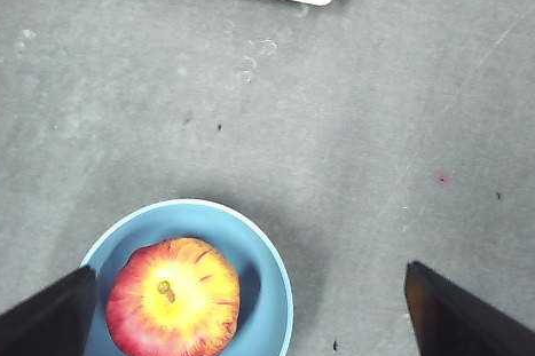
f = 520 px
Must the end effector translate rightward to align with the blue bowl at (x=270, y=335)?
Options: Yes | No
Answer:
Yes
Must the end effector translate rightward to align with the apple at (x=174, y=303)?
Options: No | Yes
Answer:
No
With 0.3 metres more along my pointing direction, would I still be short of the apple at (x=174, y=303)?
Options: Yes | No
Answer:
No
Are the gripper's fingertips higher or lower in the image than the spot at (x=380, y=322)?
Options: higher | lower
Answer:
higher
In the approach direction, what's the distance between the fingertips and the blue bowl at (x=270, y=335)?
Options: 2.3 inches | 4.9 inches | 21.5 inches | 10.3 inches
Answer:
4.9 inches
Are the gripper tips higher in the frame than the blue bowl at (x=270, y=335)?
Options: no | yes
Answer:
yes
